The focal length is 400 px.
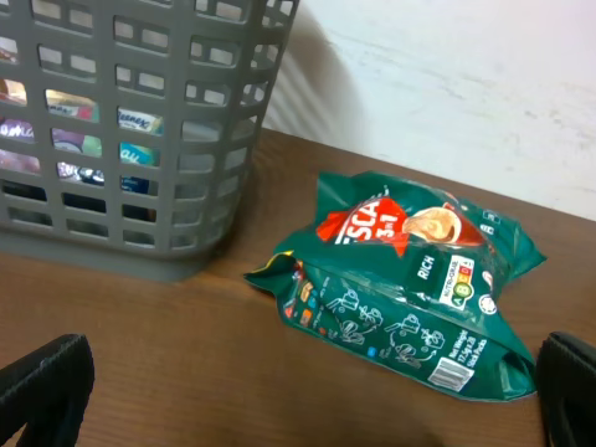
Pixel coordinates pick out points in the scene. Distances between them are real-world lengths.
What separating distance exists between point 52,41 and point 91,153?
0.07 meters

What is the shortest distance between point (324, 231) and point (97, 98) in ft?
0.72

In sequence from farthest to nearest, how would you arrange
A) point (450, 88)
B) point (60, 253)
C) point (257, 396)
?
1. point (450, 88)
2. point (60, 253)
3. point (257, 396)

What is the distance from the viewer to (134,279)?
1.052 ft

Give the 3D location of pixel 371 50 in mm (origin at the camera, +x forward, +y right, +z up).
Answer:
(536, 100, 233)

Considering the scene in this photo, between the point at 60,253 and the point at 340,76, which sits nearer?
the point at 60,253

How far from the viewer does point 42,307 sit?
0.28 meters

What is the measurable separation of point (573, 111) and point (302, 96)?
38.6 centimetres

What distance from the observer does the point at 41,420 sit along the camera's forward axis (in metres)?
0.09

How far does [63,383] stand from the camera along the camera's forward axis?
0.09m

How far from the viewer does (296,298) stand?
0.31 meters

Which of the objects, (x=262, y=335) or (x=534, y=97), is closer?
(x=262, y=335)

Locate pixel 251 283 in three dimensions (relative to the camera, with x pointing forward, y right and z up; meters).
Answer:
(0.330, -0.037, -0.049)

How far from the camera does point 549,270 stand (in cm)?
48.1

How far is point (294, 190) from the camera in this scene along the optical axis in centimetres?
48.9

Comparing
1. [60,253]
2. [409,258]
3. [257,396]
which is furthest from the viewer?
[60,253]

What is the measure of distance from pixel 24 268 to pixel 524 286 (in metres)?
0.48

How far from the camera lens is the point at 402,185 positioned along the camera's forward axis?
39.5 cm

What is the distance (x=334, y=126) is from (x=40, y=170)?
1.378 ft

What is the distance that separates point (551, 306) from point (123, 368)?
0.42 meters

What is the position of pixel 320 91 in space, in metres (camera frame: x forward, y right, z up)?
(0.577, 0.034, 0.190)

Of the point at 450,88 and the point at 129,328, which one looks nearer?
the point at 129,328

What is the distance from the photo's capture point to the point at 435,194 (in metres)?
0.38
